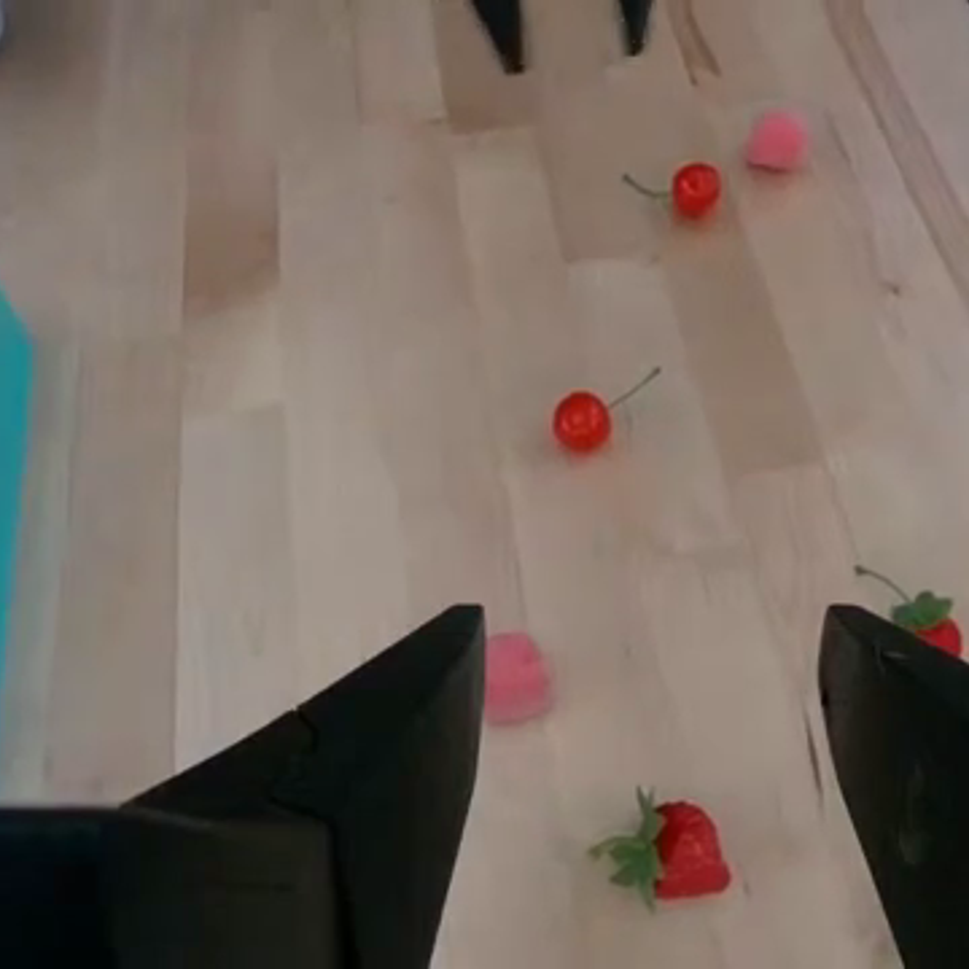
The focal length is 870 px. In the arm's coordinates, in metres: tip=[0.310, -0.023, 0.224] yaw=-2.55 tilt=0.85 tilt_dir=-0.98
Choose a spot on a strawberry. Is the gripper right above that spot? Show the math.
Strawberry: pixel (682, 846)
Where the gripper would land: (608, 859)
Gap right in the picture ≈ 0.025 m
Gap up in the picture ≈ 0.001 m
Picture right, in the arm's axes = (cos(yaw), sin(yaw)) = (cos(-2.55), sin(-2.55)) = (-0.830, -0.558)
Picture up, in the arm's axes = (-sin(yaw), cos(yaw)) = (0.558, -0.830)
Move = gap right * picture right + gap up * picture up = 0.025 * (-0.830, -0.558) + 0.001 * (0.558, -0.830) = (-0.020, -0.015) m
New position = tip + move = (0.310, -0.023) + (-0.020, -0.015) = (0.290, -0.038) m
Distance to move = sqrt((-0.020)^2 + (-0.015)^2) = 0.025 m
Lined up (within 0.02 m)? 0.025 >= 0.02, so no
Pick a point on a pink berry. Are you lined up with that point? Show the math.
Pink berry: pixel (512, 671)
Where the gripper would land: (608, 859)
Gap right in the picture ≈ -0.034 m
Gap up in the picture ≈ 0.062 m
Picture right, in the arm's axes = (cos(yaw), sin(yaw)) = (cos(-2.55), sin(-2.55)) = (-0.830, -0.558)
Picture up, in the arm's axes = (-sin(yaw), cos(yaw)) = (0.558, -0.830)
Move = gap right * picture right + gap up * picture up = -0.034 * (-0.830, -0.558) + 0.062 * (0.558, -0.830) = (0.063, -0.032) m
New position = tip + move = (0.310, -0.023) + (0.063, -0.032) = (0.373, -0.055) m
Distance to move = sqrt(0.063^2 + (-0.032)^2) = 0.071 m
Lined up (within 0.02 m)? 0.071 >= 0.02, so no
